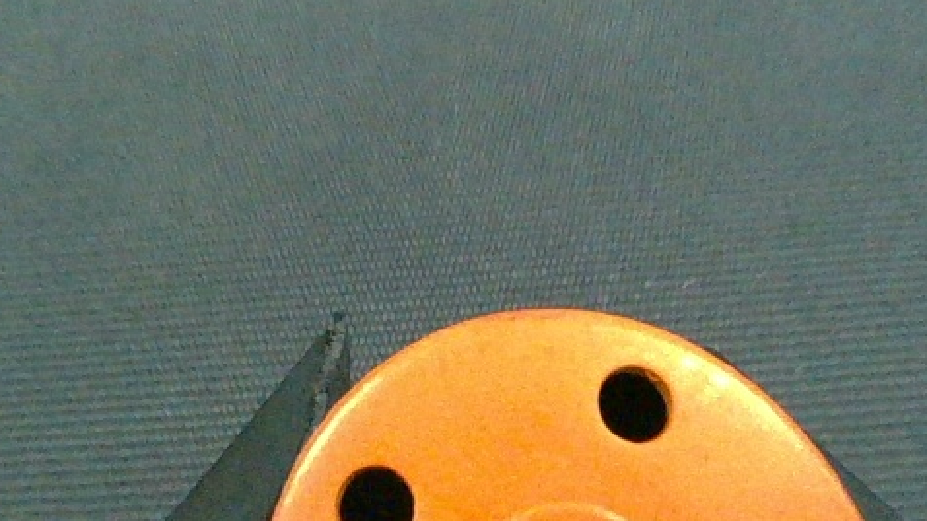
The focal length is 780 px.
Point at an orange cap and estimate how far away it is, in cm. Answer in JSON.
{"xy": [543, 469], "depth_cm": 6.6}
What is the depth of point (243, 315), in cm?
18.2
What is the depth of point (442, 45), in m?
0.226
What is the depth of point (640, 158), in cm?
20.0
